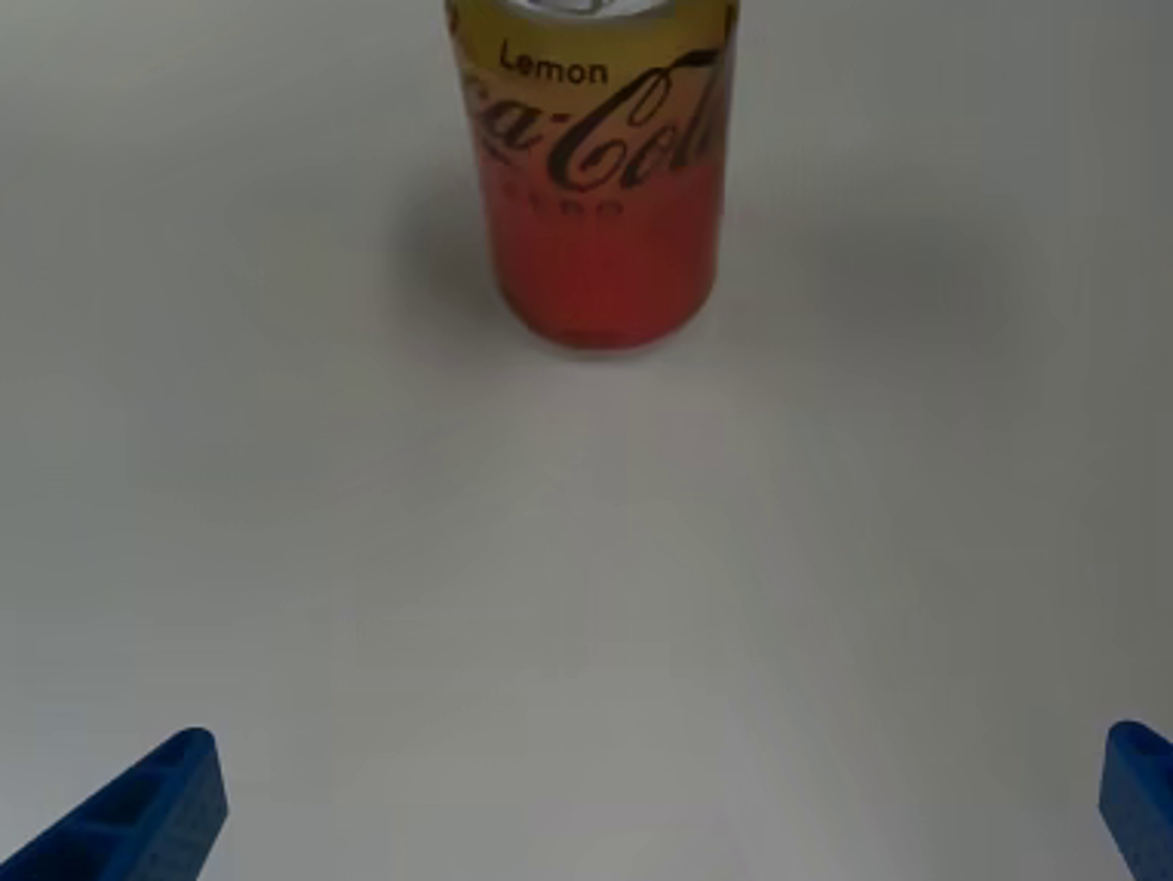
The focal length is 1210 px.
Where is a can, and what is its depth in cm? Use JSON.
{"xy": [591, 38], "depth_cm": 24.5}
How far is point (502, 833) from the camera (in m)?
0.279
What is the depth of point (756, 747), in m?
0.289
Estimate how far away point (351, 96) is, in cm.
39.6
